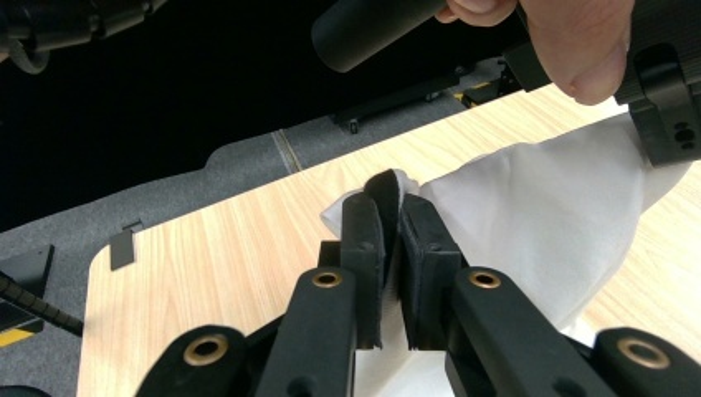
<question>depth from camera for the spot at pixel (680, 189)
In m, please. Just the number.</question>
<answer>0.321</answer>
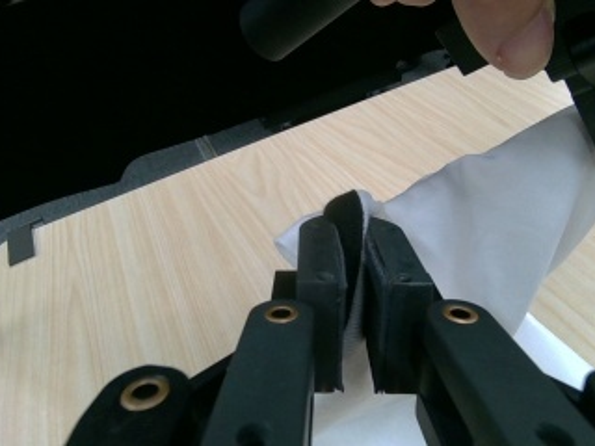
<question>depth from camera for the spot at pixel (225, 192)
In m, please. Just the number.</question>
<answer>0.376</answer>
